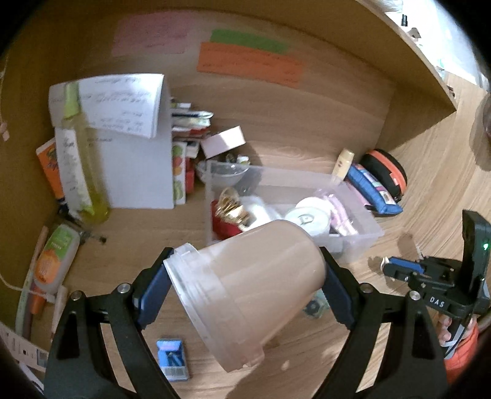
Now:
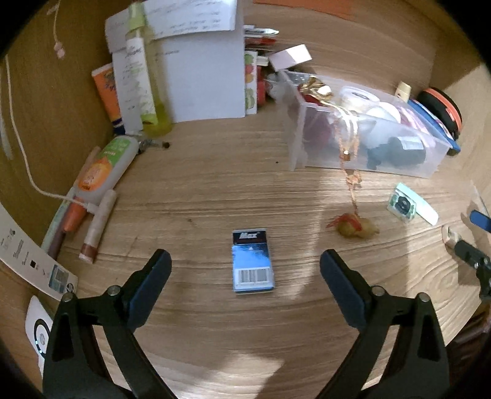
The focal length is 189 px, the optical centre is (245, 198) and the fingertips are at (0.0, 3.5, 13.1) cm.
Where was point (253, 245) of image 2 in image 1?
[172, 351]
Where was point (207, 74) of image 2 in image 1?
[137, 167]
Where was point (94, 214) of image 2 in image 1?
[52, 303]
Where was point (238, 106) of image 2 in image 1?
[167, 198]
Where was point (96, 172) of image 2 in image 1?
[48, 265]
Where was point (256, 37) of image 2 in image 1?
[184, 131]
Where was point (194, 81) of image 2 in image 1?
[126, 172]
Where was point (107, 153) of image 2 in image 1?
[54, 245]
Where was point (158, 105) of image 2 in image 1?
[94, 197]
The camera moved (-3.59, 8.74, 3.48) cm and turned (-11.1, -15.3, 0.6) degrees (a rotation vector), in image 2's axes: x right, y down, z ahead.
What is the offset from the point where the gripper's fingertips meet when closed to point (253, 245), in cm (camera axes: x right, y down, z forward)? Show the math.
Match in image 1: (172, 351)
Lens distortion: too large to triangulate
Depth ≈ 13.4 cm
Right of the camera = (x - centre x) · depth / focal length = (253 - 245) · 13.4 / 189 = 0.6 cm
Down from the camera = (y - centre y) · depth / focal length = (245 - 198) · 13.4 / 189 = 3.3 cm
From the fingertips = (right, down, depth) - fingertips = (0.6, 3.3, 13.4) - (0.0, 3.5, 13.1) = (0.6, -0.2, 0.3) cm
Would closing now pinch that exact spot? yes
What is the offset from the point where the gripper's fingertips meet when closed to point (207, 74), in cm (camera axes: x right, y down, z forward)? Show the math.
Match in image 1: (137, 167)
Lens distortion: too large to triangulate
Depth ≈ 22.9 cm
Right of the camera ≈ -5.6 cm
Down from the camera ≈ -18.2 cm
From the fingertips = (right, down, depth) - fingertips = (-5.6, -18.2, 22.9) - (0.0, 3.5, 13.1) = (-5.6, -21.7, 9.8) cm
Would closing now pinch that exact spot? no
